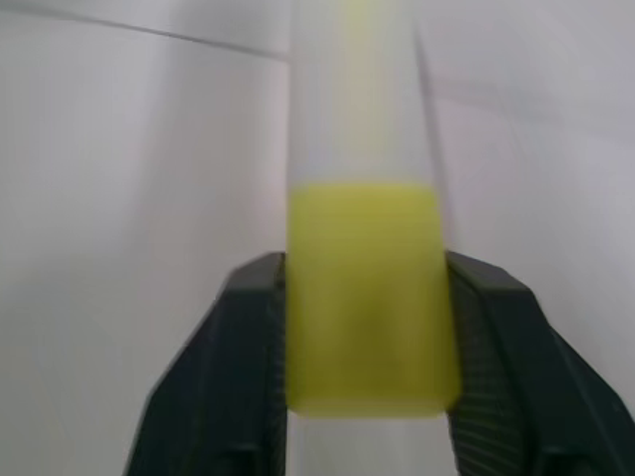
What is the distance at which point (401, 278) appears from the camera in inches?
3.40

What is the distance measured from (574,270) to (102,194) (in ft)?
0.423

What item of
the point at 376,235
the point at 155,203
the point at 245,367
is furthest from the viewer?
the point at 155,203

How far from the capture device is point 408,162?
98mm

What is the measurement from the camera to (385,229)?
90 millimetres

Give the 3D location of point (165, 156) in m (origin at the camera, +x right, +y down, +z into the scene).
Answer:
(-0.043, -0.023, 0.161)

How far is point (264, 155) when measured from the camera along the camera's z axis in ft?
0.550

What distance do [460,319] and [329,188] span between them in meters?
0.029

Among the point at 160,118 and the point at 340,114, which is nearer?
the point at 340,114

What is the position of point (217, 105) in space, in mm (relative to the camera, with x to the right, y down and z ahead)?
(-31, -41, 175)

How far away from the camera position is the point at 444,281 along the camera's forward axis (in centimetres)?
8.7

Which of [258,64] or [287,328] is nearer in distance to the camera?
[287,328]

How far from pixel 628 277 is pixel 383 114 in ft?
0.327

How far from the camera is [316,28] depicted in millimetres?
114

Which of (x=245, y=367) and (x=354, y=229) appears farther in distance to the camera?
(x=354, y=229)

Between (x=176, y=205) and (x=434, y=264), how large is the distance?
8.6cm

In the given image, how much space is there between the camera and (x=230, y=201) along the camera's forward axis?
0.156 m

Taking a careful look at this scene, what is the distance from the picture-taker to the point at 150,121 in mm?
167

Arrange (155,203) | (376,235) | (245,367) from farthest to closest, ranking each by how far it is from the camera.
(155,203) > (376,235) > (245,367)

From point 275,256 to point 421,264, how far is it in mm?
23

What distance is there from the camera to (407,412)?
0.080 meters

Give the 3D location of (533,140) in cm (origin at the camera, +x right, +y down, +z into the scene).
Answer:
(6.9, -3.1, 18.5)

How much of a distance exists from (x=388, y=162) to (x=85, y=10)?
0.468 ft
